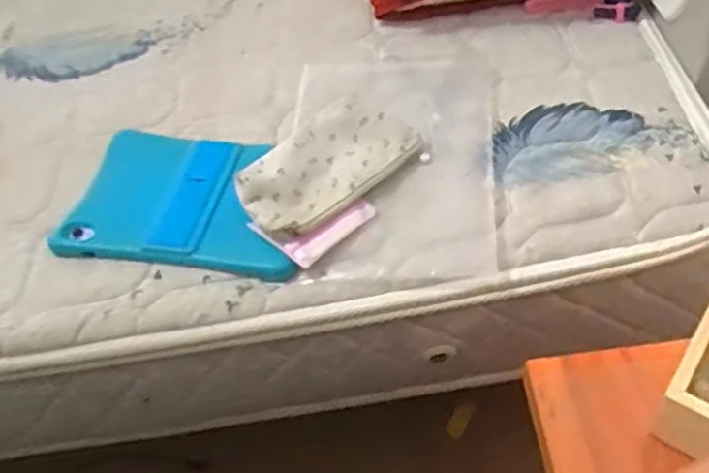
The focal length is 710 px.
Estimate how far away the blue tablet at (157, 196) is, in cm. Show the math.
Edges: (47, 239), (297, 269)
Physical span ≈ 27.5 cm
Span in pixels = √((297 - 47)² + (269 - 239)²) = 252 px
Depth = focal length × physical span / span in pixels = 710 × 27.5 / 252 = 77.5 cm
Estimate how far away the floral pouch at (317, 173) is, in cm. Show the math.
Edges: (253, 222), (394, 116)
Physical span ≈ 19.1 cm
Span in pixels = √((394 - 253)² + (222 - 116)²) = 176 px
Depth = focal length × physical span / span in pixels = 710 × 19.1 / 176 = 77.1 cm
